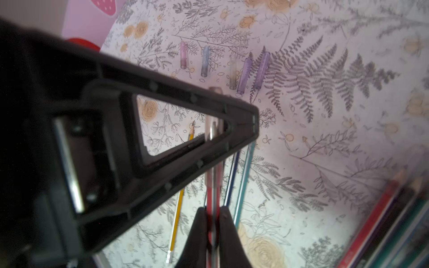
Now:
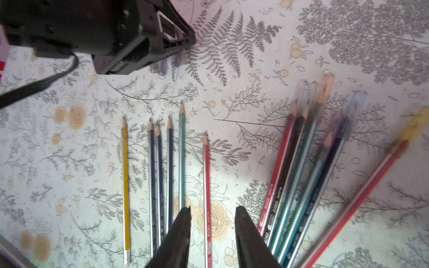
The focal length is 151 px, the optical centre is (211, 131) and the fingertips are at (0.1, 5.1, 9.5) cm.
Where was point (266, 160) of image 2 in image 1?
[346, 220]
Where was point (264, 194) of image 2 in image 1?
[336, 258]
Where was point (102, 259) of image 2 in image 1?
[145, 248]
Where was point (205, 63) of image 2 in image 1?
[291, 93]
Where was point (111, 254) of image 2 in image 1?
[154, 247]
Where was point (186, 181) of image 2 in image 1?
[244, 207]
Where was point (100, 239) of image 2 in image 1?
[147, 229]
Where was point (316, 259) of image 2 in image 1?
out of view
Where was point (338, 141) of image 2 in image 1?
out of view
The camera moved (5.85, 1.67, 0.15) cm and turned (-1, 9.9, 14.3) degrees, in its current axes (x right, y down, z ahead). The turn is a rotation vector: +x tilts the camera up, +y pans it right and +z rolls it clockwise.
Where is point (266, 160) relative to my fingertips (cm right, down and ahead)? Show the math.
Same point in image 1: (346, 220)
Lens distortion: small
With the camera's turn undone = (346, 220) rotated by (1, -9.9, -14.3) degrees = (319, 177)
Shift in x = 319 - 266 = 53 px
Pixels from centre = 319 - 211 = 108 px
Depth = (focal length · move right - pixels from centre · move ahead) / shift = (151 · 5.85 - 108 · 0.15) / 53 = (883.35 - 16.2) / 53 = 867.15 / 53 = 16.4 cm
Right of the camera ≈ 5.9 cm
Down from the camera ≈ 2.9 cm
From the fingertips = (right, down, depth) - fingertips = (5.9, 2.9, 16.4) - (0.1, 5.1, 9.5) = (5.8, -2.2, 6.9) cm
Would the fingertips close on that exact spot? no
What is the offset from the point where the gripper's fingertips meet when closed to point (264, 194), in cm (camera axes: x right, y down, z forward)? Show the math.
Same point in image 1: (336, 258)
Lens distortion: small
With the camera's turn undone = (336, 258) rotated by (1, -9.9, -14.3) degrees = (318, 211)
Shift in x = 318 - 264 = 54 px
Pixels from centre = 318 - 211 = 107 px
Depth = (focal length · move right - pixels from centre · move ahead) / shift = (151 · 5.85 - 107 · 0.15) / 54 = (883.35 - 16.05) / 54 = 867.3 / 54 = 16.1 cm
Right of the camera ≈ 5.6 cm
Down from the camera ≈ 6.3 cm
From the fingertips = (right, down, depth) - fingertips = (5.6, 6.3, 16.1) - (0.1, 5.1, 9.5) = (5.5, 1.2, 6.6) cm
Would the fingertips close on that exact spot? no
